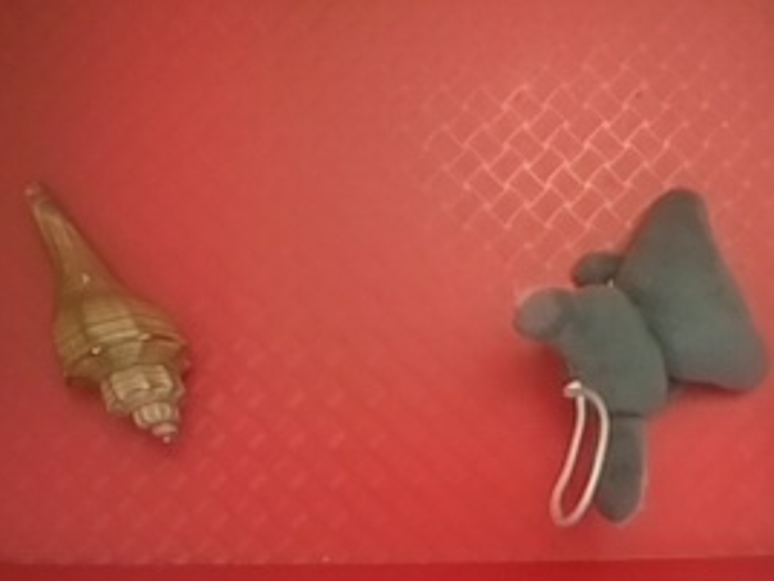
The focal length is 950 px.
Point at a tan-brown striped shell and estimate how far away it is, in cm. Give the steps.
Position in the image: (119, 340)
Opposite edges: (59, 356), (126, 289)
Apparent size = sqrt((126 - 59)**2 + (356 - 289)**2) = 95 px
Real size ~ 2.4 cm
Distance from the camera = focal length * real size / apparent size = 950 * 2.4 / 95 = 24.0 cm
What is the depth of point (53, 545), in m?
0.266
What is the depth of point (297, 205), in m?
0.273
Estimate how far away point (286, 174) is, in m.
0.273
